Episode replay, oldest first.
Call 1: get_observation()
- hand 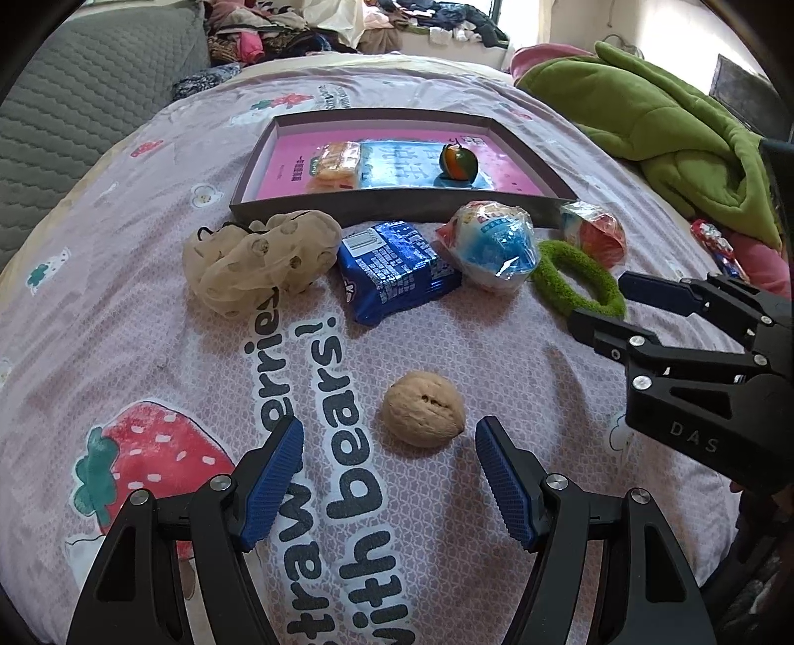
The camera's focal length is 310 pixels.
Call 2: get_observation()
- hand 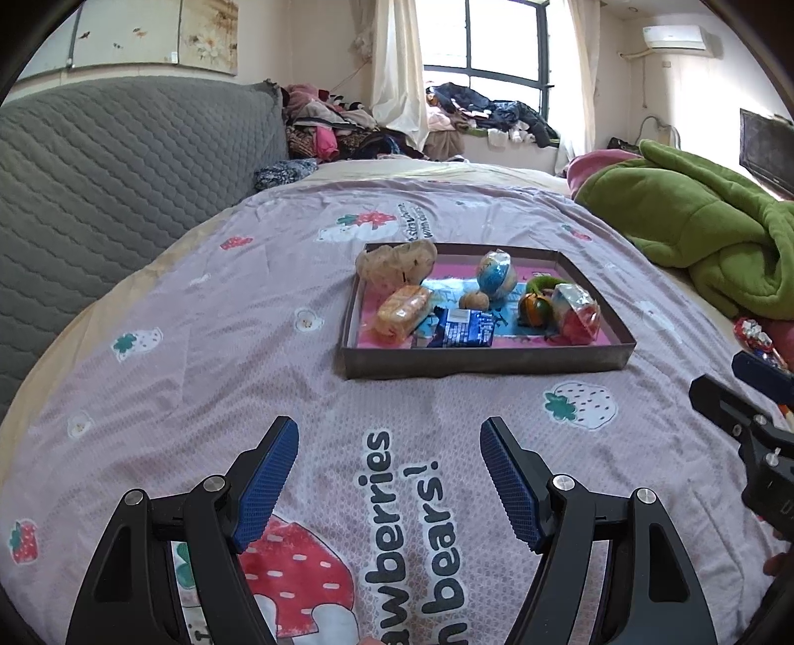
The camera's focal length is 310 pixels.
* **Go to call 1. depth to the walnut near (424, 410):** 115 millimetres
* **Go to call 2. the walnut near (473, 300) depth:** 311 millimetres
